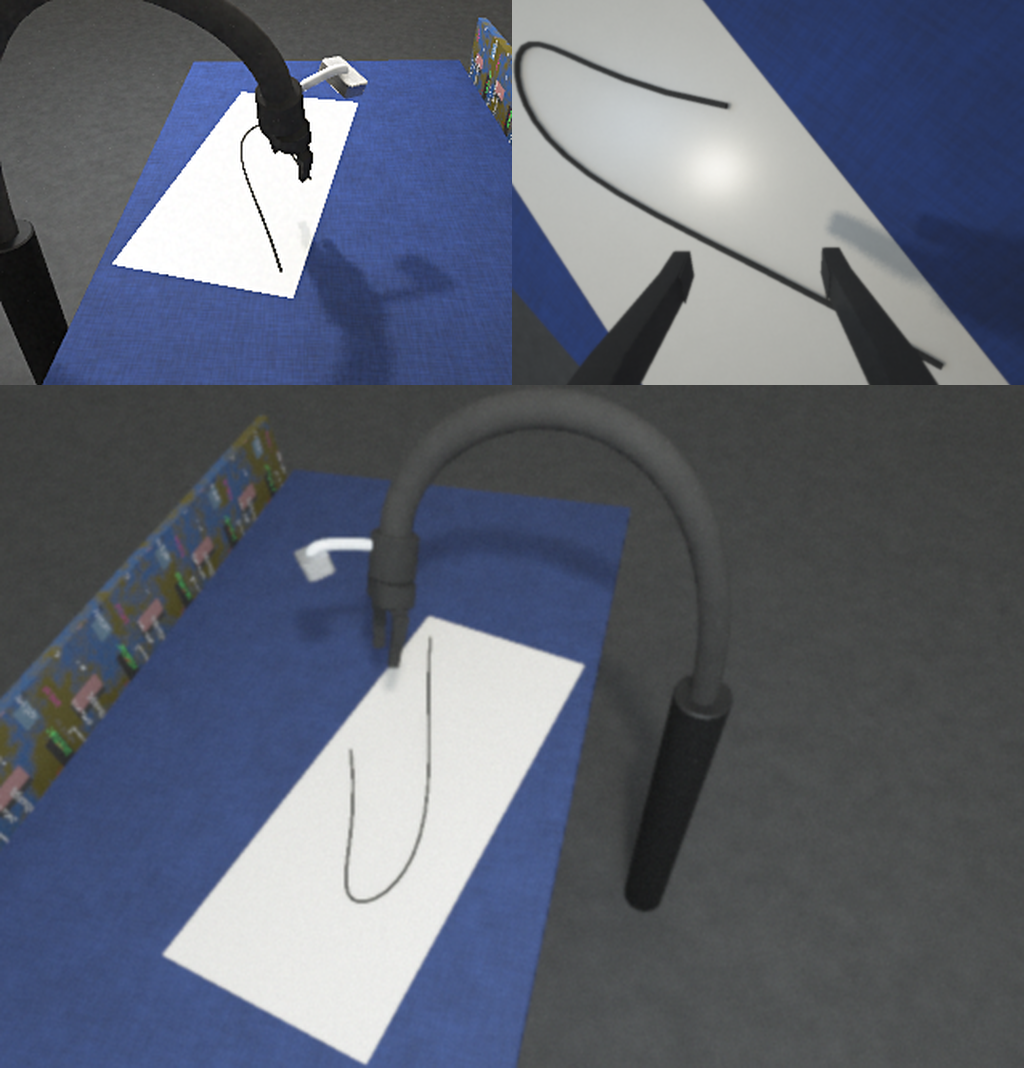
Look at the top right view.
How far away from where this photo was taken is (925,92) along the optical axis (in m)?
0.212

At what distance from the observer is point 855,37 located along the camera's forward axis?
0.221 m

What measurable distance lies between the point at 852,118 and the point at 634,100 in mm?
197

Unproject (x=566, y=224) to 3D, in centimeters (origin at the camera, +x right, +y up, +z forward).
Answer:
(-21.5, -3.4, 32.4)

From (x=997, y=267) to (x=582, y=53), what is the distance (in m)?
0.392

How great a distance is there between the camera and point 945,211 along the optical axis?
0.711 ft

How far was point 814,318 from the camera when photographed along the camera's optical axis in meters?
0.254

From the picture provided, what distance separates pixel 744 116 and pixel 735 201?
0.237ft

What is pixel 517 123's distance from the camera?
0.329m

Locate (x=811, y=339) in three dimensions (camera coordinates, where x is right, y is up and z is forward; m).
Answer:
(0.036, -0.123, 0.256)

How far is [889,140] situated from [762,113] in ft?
0.323

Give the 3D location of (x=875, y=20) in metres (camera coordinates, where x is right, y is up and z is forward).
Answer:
(0.076, 0.122, 0.216)

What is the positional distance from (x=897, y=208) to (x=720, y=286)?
6.49 inches

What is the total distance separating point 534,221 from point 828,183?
0.326m

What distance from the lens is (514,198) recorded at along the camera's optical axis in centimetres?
34.4

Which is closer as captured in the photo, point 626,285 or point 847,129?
point 847,129

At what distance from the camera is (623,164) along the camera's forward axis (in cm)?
29.3

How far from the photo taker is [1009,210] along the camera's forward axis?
0.205m

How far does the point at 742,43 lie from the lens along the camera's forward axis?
0.246m
